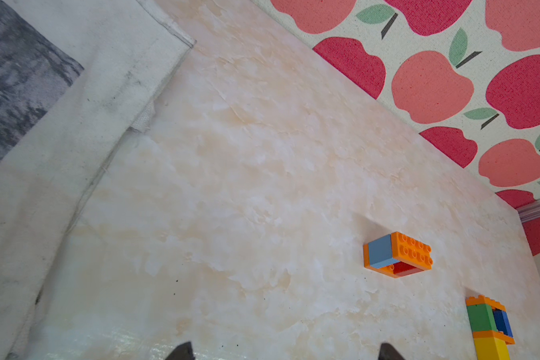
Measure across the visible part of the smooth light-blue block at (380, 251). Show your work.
Real size: about 3.5 cm
Edges: (377, 239), (385, 266)
Apparent size = sqrt((385 - 377)^2 + (266 - 239)^2) = 28 px
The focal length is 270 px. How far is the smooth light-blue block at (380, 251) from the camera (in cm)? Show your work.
Distance from the camera = focal length * real size / apparent size = 270 * 3.5 / 28 = 33.8 cm
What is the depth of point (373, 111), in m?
0.56
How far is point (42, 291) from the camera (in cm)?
19.2
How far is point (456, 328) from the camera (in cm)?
42.6
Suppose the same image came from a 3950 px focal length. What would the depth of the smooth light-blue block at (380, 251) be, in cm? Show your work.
Distance from the camera = focal length * real size / apparent size = 3950 * 3.5 / 28 = 493.8 cm
